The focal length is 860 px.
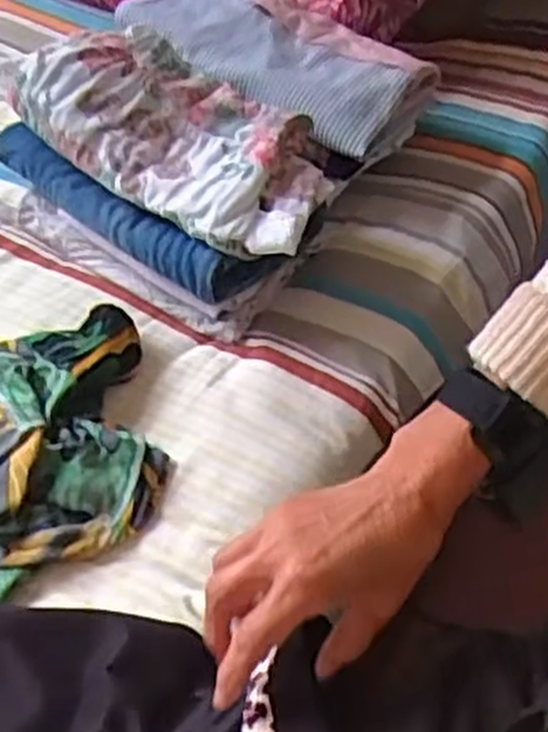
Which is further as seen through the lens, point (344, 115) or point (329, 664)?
point (344, 115)

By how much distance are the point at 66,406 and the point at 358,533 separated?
0.285 m

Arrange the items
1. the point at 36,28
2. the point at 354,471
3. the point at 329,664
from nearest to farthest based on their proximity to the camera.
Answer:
the point at 329,664, the point at 354,471, the point at 36,28

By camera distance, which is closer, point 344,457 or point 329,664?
point 329,664

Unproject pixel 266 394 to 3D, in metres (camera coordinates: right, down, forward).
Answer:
(-0.005, 0.021, 0.659)

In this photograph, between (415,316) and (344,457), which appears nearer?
(344,457)

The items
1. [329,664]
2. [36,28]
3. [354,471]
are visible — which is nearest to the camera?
[329,664]

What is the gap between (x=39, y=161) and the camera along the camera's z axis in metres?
0.724

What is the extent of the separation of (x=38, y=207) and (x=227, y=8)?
10.43 inches

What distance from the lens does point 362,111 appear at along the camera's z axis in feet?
2.458

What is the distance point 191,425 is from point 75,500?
0.326 ft

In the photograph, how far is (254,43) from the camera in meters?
0.799

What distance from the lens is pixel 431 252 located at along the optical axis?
76.1 centimetres

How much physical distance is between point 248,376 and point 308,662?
0.820 ft

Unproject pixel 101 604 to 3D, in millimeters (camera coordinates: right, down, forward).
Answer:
(-112, 155, 576)

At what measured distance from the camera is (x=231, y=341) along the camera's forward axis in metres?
0.715

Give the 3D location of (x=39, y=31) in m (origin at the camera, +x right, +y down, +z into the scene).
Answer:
(-0.254, -0.363, 0.933)

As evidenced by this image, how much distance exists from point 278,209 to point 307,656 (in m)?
0.338

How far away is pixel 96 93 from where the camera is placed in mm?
687

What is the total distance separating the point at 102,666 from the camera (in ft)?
1.714

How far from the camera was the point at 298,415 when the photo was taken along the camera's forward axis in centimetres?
65.5

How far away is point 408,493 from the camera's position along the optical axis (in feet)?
1.461

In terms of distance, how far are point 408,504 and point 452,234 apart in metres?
0.387
